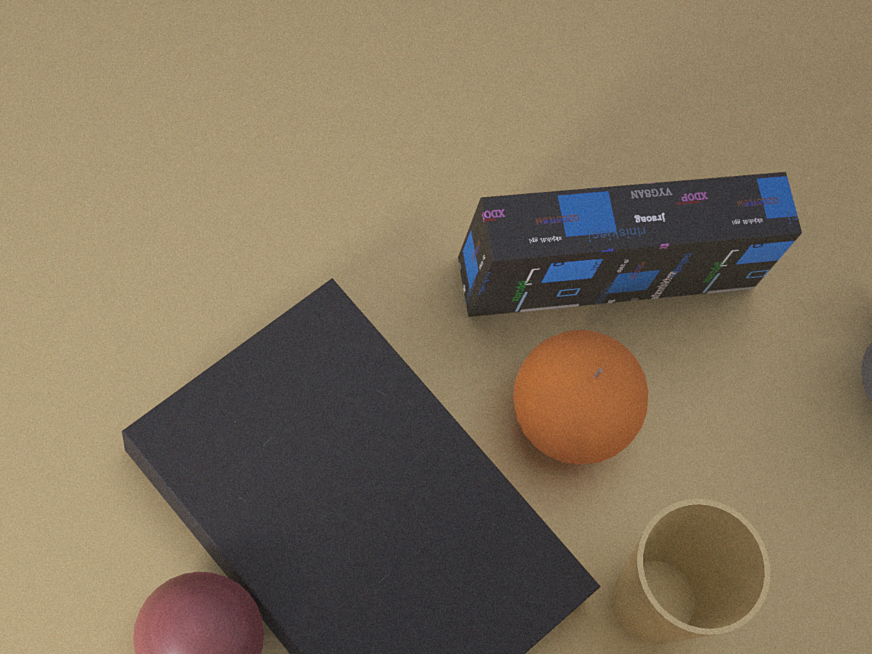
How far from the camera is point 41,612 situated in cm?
80.8

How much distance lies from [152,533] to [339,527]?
0.11m

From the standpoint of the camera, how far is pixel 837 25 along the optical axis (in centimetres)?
102.0

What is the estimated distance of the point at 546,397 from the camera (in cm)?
82.9

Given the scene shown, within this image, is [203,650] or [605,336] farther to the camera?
[605,336]

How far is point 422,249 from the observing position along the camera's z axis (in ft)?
3.01

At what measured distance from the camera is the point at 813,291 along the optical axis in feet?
3.10

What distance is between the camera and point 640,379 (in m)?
0.84

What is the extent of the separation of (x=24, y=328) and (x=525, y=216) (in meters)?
0.29

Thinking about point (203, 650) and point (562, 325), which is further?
point (562, 325)

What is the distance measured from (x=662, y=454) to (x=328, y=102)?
0.979 ft

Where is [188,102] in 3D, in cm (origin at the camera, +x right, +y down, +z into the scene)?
(-15.2, -13.7, 93.1)

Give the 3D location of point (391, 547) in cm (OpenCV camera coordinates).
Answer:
(-2.4, 11.8, 80.9)

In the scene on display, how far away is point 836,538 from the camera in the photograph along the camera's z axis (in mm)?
887

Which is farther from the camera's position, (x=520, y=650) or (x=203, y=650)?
(x=520, y=650)

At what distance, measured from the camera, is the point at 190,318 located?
0.88m

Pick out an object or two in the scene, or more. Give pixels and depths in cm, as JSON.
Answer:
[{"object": "box", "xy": [625, 243], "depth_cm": 84.3}]

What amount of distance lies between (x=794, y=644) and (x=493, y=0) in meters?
0.45
